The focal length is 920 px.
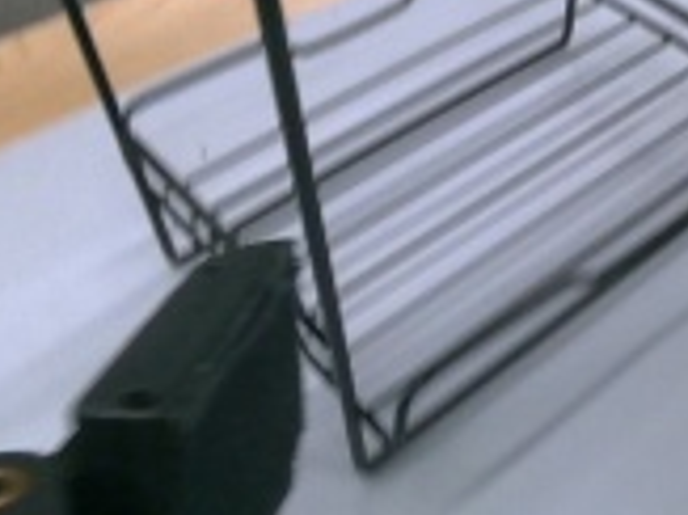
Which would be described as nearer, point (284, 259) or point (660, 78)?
point (284, 259)

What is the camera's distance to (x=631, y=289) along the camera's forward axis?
30.6 cm

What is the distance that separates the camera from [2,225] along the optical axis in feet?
1.141

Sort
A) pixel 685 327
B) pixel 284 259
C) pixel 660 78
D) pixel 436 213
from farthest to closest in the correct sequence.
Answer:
pixel 660 78 > pixel 436 213 > pixel 685 327 > pixel 284 259

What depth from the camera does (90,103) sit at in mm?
417

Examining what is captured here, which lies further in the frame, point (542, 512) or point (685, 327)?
point (685, 327)

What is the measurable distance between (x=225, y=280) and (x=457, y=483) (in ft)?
0.613

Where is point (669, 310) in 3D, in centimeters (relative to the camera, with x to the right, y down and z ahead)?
(11.1, 1.8, 30.0)

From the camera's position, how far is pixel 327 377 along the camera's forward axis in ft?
0.957

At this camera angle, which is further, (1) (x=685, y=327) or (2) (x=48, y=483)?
(1) (x=685, y=327)

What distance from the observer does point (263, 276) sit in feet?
0.316

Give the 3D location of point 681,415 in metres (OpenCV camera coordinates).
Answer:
(0.105, 0.049, 0.273)

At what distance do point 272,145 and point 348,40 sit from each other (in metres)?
0.074

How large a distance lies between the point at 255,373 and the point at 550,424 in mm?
207

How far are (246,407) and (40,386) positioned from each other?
23.5cm

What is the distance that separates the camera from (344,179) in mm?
351

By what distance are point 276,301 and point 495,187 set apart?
0.261m

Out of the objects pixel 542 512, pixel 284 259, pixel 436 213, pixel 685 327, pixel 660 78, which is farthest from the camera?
pixel 660 78

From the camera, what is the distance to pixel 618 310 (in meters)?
0.302

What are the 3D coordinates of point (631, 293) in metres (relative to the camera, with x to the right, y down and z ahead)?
(0.099, 0.012, 0.306)

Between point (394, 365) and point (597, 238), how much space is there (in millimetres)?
90

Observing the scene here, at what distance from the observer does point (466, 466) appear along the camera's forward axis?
270 millimetres

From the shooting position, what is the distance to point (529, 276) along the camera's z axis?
31.4 cm
